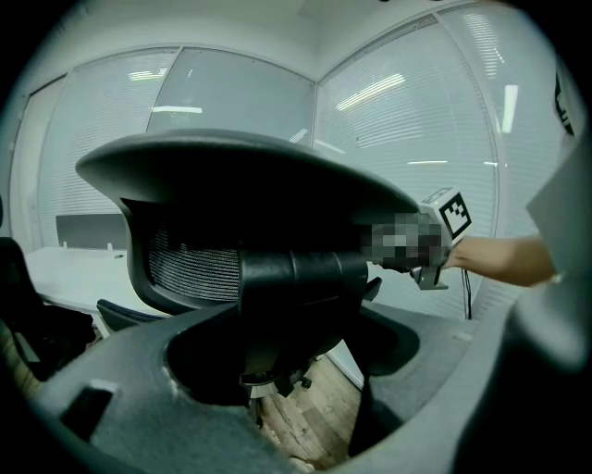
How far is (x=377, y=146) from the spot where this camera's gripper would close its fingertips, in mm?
855

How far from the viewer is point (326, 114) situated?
36.36 inches

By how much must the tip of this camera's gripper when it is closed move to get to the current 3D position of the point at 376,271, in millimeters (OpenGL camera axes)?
(422, -141, -565)

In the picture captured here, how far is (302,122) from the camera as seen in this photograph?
3.388 feet

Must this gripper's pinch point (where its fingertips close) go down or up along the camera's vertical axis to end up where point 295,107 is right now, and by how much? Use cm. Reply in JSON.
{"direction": "up", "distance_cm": 117.2}

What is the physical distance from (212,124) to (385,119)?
1086 millimetres

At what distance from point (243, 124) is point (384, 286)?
1384 mm

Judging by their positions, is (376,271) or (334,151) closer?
(376,271)

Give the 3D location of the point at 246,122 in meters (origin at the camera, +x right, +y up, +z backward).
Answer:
(-0.369, 0.835, -0.835)

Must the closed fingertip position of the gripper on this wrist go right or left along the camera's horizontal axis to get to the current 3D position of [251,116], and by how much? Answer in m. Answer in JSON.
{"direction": "left", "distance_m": 0.349}

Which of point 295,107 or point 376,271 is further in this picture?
point 295,107

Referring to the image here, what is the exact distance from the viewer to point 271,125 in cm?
92.6

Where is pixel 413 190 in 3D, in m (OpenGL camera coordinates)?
(0.523, 0.202, -0.499)

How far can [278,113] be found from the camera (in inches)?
36.33

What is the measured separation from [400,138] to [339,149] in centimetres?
41.6

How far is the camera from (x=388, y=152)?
22.72 inches

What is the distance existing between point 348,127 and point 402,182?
1.800ft

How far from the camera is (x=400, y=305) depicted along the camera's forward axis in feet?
1.81

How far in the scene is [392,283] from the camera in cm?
59.7

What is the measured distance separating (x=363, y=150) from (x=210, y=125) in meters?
1.02

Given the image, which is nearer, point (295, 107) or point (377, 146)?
point (377, 146)

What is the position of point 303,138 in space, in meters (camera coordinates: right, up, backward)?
(0.065, 0.850, -1.078)

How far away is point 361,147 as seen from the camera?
70.9 cm

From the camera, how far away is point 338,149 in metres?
0.86

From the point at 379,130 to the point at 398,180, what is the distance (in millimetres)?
316
